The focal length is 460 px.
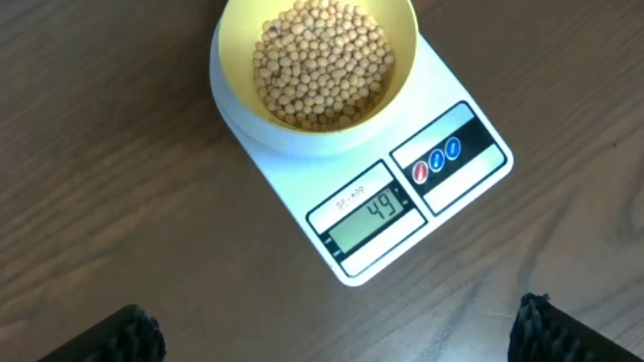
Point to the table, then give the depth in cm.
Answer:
(54,126), 35.8 cm

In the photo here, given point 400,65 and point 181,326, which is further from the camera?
point 181,326

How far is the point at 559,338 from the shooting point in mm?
79

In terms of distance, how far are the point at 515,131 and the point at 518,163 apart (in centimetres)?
2.5

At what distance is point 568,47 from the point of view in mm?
343

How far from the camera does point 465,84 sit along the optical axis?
13.53 inches

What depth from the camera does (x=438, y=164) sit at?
1.042ft

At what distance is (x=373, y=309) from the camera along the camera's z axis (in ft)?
1.07

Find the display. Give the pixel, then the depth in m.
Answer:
(368, 213), 0.316 m

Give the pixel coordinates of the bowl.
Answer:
(396, 14)

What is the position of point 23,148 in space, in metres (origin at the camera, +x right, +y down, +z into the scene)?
(-0.232, -0.026, 0.357)

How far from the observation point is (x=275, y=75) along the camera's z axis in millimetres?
301

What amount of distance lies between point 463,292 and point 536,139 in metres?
0.13

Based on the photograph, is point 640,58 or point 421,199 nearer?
point 421,199

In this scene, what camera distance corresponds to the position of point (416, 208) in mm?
316

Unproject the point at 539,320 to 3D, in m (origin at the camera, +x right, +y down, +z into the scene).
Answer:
(0.042, 0.027, 0.086)

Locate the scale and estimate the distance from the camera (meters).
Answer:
[298, 176], 0.319 meters

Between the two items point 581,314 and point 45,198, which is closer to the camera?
point 581,314

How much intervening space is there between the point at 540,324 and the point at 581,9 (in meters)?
0.35

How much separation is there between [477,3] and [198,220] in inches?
10.78

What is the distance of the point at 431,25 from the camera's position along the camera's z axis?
1.154ft
